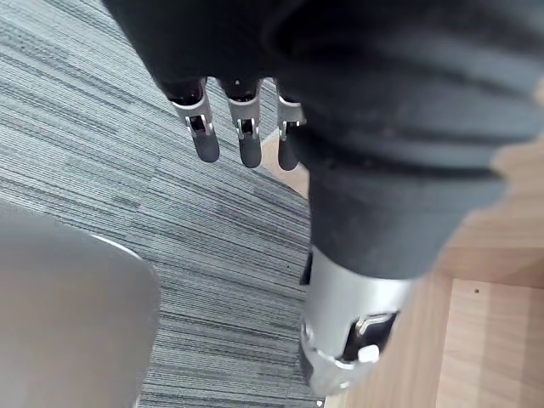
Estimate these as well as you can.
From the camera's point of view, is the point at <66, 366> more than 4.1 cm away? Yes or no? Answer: Yes.
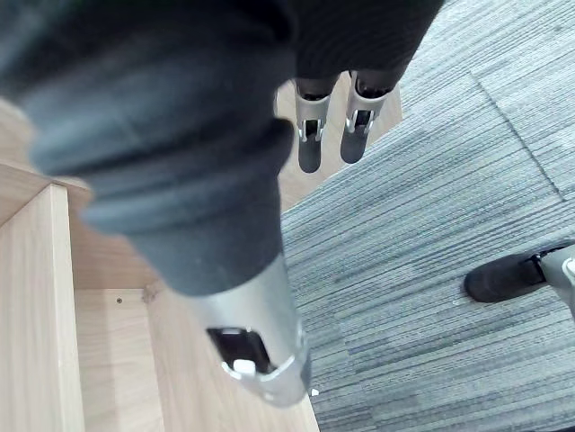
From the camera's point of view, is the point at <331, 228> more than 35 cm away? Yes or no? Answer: Yes.
